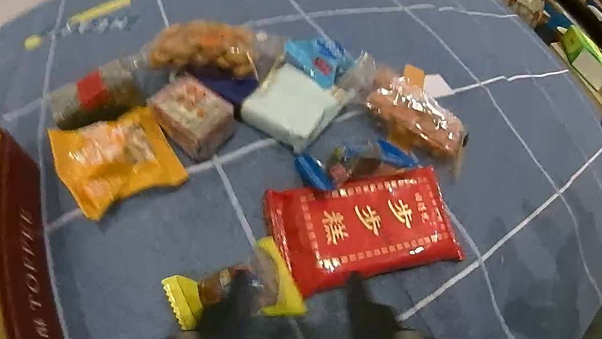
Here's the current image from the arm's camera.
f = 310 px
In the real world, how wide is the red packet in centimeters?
5.1
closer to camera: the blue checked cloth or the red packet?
red packet
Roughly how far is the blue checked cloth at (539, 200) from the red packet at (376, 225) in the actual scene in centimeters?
15.9
